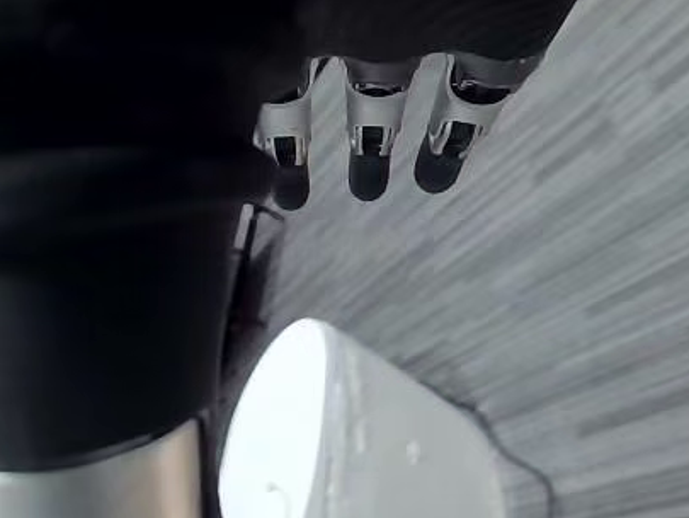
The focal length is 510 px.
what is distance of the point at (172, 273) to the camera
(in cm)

about 6.9 centimetres

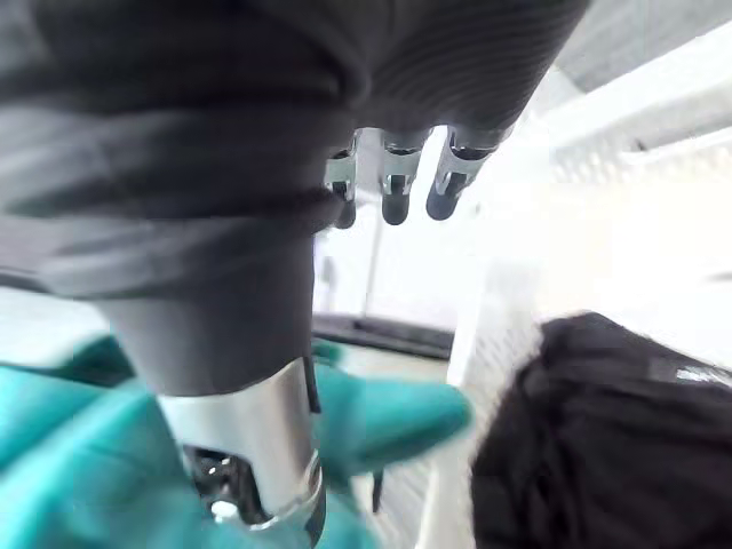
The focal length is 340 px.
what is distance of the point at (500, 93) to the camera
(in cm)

about 9.3 centimetres

